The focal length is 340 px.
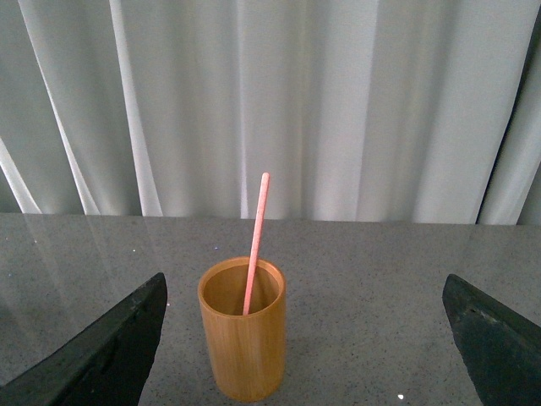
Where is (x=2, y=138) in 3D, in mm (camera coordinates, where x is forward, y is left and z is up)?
(598, 481, 124)

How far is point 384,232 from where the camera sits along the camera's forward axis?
0.63 meters

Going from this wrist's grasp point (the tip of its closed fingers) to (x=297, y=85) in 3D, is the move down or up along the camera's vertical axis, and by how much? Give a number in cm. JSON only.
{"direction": "up", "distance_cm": 21.9}

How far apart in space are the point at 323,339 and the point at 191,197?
1.251ft

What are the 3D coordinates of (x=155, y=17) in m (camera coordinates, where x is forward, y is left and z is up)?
(0.487, 0.169, 0.277)

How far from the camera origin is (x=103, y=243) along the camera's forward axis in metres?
0.60

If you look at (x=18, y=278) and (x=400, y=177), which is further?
(x=400, y=177)

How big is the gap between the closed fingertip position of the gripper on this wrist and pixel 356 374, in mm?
333

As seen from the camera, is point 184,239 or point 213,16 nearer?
point 213,16

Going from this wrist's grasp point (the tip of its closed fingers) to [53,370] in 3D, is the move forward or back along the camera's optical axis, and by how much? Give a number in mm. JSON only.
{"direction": "back", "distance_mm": 38}

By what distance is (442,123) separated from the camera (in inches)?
21.60

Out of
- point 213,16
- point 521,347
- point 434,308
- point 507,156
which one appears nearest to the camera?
point 521,347

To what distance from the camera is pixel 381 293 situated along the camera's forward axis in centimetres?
48.6

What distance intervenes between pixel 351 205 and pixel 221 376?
406mm

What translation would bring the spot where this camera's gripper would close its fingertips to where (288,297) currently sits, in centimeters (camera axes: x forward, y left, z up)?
(38.3, -1.8, -10.7)

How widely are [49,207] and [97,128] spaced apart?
22.6 cm

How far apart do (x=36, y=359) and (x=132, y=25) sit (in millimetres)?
460

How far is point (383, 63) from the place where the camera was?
50.0cm

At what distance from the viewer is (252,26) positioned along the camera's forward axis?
481mm

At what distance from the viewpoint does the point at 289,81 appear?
0.53 metres

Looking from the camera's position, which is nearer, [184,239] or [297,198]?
[184,239]

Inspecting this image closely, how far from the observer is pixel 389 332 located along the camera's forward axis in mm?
425

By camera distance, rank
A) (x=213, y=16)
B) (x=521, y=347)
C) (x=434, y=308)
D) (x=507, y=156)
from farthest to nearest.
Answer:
(x=507, y=156)
(x=213, y=16)
(x=434, y=308)
(x=521, y=347)

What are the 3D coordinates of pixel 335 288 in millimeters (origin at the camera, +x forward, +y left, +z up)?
(497, -95, -121)

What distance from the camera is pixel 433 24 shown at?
1.569 feet

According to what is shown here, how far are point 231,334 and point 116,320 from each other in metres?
0.23

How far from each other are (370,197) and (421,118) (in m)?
0.16
